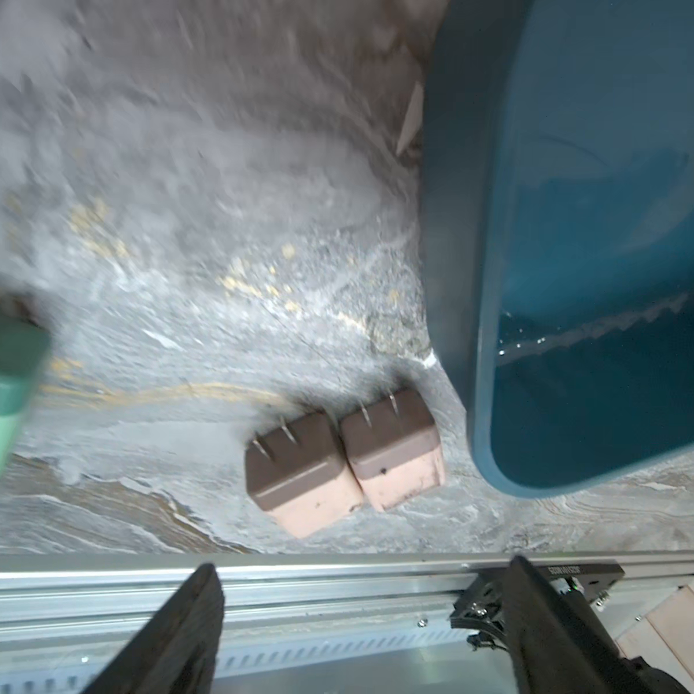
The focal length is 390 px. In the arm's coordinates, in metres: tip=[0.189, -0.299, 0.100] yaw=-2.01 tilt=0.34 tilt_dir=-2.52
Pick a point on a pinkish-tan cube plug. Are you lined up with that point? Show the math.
Pinkish-tan cube plug: pixel (301, 485)
Where the gripper would land: (303, 358)
Gap right in the picture ~ -0.010 m
Gap up in the picture ~ -0.044 m
Picture right, in the arm's axes = (cos(yaw), sin(yaw)) = (cos(-2.01), sin(-2.01)) = (-0.425, -0.905)
Picture up, in the arm's axes = (-sin(yaw), cos(yaw)) = (0.905, -0.425)
Move = gap right * picture right + gap up * picture up = -0.010 * (-0.425, -0.905) + (-0.044) * (0.905, -0.425) = (-0.036, 0.028) m
Target = tip + move = (0.189, -0.299) + (-0.036, 0.028) = (0.153, -0.271) m
Distance to move = sqrt((-0.036)**2 + 0.028**2) = 0.046 m
Lined up (within 0.02 m)? 0.046 >= 0.02, so no
